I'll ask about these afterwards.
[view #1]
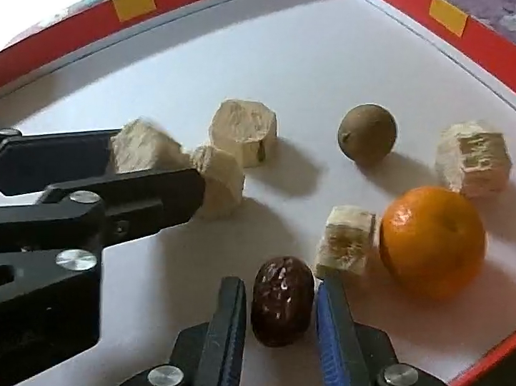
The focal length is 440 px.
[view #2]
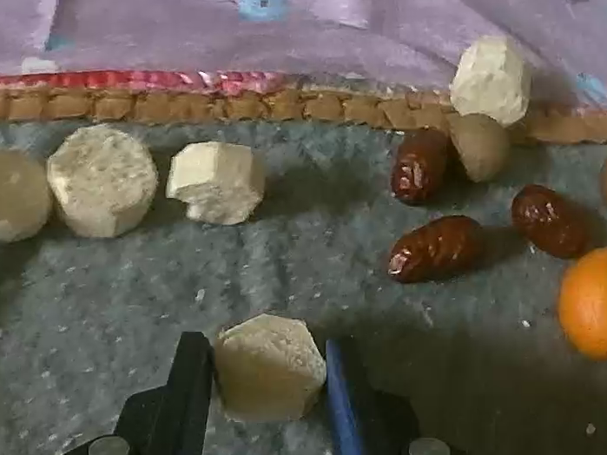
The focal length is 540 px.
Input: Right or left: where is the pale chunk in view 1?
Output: Right.
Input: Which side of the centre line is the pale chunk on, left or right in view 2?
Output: Left.
